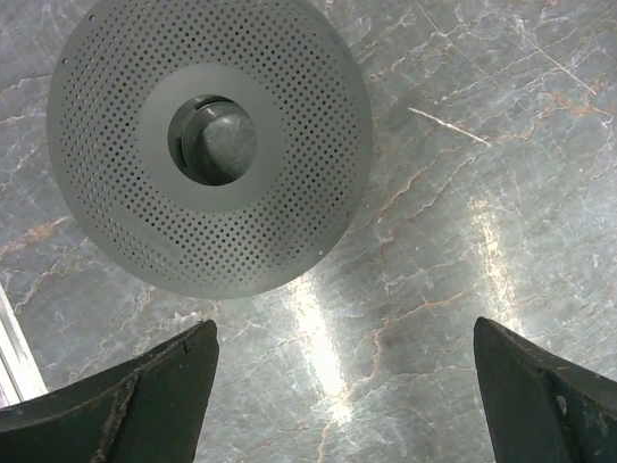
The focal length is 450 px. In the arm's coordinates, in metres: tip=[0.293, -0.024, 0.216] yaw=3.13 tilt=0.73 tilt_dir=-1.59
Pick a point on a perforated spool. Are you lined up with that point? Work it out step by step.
Perforated spool: pixel (140, 57)
Going straight down, the gripper lands at: (343, 263)
Gap right in the image ≈ -0.120 m
Gap up in the image ≈ 0.133 m
Image right, in the arm's axes = (cos(yaw), sin(yaw)) = (cos(3.13), sin(3.13)) = (-1.000, 0.012)
Image up, in the arm's axes = (-sin(yaw), cos(yaw)) = (-0.012, -1.000)
Move = gap right × image right + gap up × image up = -0.120 × (-1.000, 0.012) + 0.133 × (-0.012, -1.000) = (0.118, -0.134) m
Goal = tip + move = (0.293, -0.024) + (0.118, -0.134) = (0.411, -0.158) m
Length of the move = √(0.118² + (-0.134)²) = 0.179 m
Lined up (within 0.02 m)? 0.179 ≥ 0.02, so no
